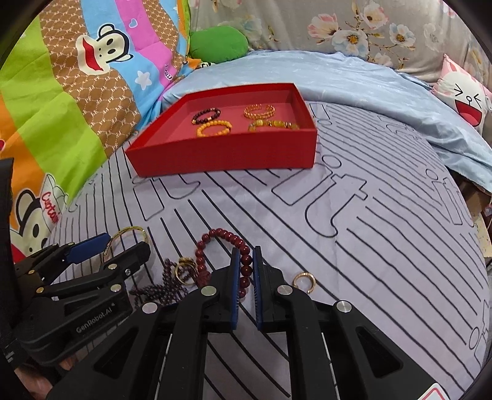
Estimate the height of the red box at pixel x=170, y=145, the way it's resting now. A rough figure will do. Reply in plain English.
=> I'd say 51 mm.
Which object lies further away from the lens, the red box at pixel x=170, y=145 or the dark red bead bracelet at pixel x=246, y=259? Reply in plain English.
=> It's the red box.
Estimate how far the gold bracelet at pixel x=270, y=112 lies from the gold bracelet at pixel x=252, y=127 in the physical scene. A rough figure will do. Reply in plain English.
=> Straight line: 66 mm.
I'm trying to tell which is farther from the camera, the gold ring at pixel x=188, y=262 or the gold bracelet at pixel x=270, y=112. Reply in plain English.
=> The gold bracelet is deeper.
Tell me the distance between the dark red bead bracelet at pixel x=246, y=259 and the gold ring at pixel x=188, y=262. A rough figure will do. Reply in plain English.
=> I get 58 mm.
